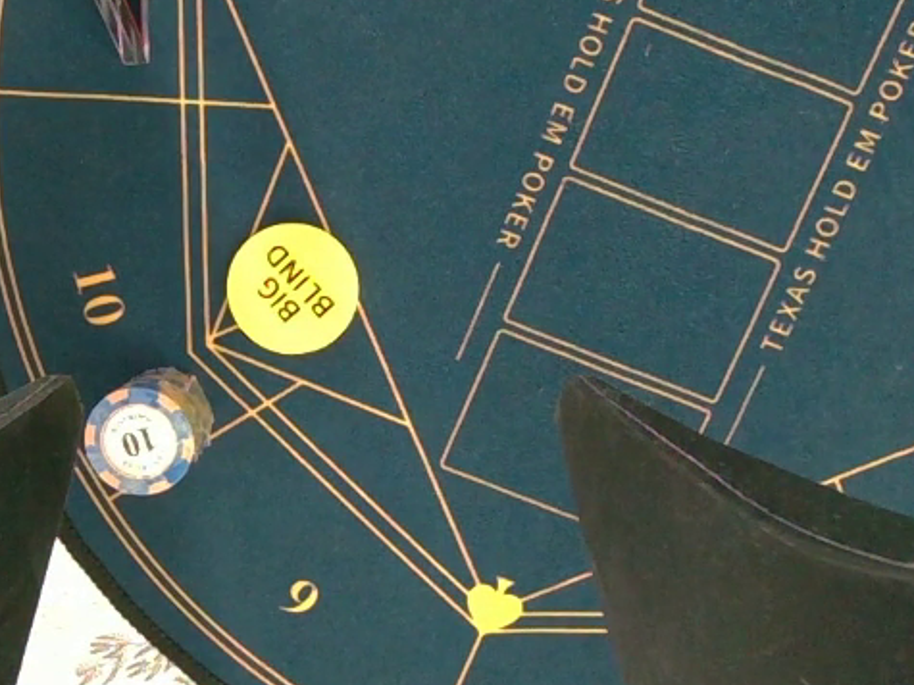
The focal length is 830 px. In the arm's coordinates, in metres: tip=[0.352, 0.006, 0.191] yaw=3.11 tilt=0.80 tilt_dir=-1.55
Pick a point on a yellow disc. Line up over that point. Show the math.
Yellow disc: pixel (293, 276)
Spot straight below the gripper: (351, 297)
Offset right in the image: about -0.022 m
Offset up in the image: about 0.008 m
Image right, in the arm's axes = (cos(yaw), sin(yaw)) = (cos(3.11), sin(3.11)) = (-1.000, 0.032)
Image up, in the arm's axes = (-sin(yaw), cos(yaw)) = (-0.032, -1.000)
Move = offset right * image right + offset up * image up = -0.022 * (-1.000, 0.032) + 0.008 * (-0.032, -1.000) = (0.022, -0.009) m
Target = tip + move = (0.352, 0.006) + (0.022, -0.009) = (0.374, -0.003) m
Distance to move = sqrt(0.022^2 + (-0.009)^2) = 0.024 m
Lined up already (within 0.02 m)? 0.024 >= 0.02, so no
